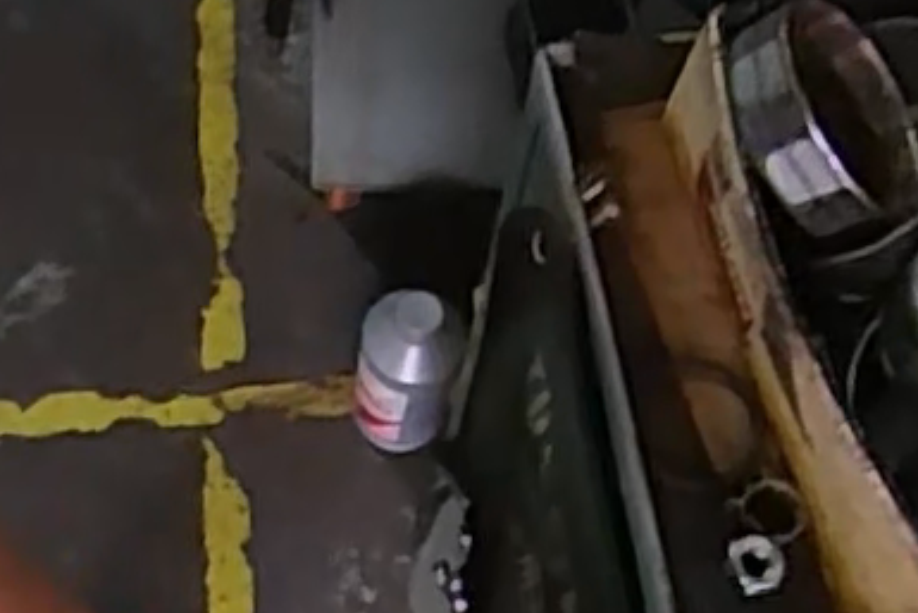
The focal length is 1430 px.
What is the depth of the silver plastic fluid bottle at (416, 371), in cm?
137.9
